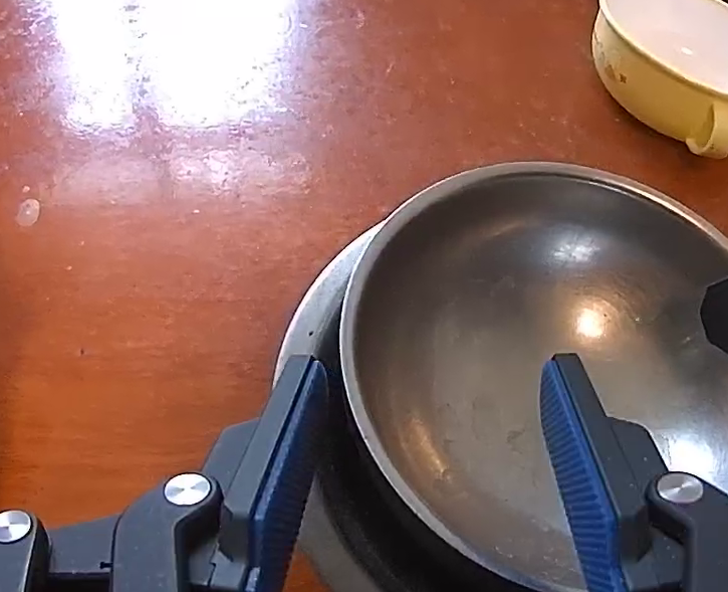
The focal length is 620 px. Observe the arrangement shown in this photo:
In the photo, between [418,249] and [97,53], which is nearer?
[418,249]

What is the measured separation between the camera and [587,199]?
15.2cm

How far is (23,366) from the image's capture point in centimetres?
18.5

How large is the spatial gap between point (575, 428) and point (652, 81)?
0.691 ft

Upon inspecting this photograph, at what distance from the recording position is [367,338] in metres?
0.130

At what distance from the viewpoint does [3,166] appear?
9.17 inches

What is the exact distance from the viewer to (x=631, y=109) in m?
0.266

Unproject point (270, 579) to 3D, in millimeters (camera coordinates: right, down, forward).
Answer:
(-14, 39, 78)

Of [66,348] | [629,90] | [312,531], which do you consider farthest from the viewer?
[629,90]

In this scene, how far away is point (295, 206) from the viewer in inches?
9.18

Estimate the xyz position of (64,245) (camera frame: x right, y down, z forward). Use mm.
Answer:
(-114, -15, 214)

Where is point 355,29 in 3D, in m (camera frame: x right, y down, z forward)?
(-0.007, -0.140, 0.306)

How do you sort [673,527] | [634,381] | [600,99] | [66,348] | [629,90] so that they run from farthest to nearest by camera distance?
[600,99]
[629,90]
[66,348]
[634,381]
[673,527]

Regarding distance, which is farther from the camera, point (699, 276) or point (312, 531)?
point (699, 276)

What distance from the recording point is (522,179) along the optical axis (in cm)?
14.9

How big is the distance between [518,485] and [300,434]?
2.24 inches

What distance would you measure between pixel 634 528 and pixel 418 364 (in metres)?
0.070

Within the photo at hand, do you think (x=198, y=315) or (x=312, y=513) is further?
(x=198, y=315)

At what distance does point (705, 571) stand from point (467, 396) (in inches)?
3.15

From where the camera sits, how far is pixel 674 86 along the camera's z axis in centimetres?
23.6

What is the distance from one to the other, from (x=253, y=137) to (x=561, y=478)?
0.198 m

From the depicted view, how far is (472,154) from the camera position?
25.7 centimetres

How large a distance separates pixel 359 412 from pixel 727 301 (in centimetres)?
9.0
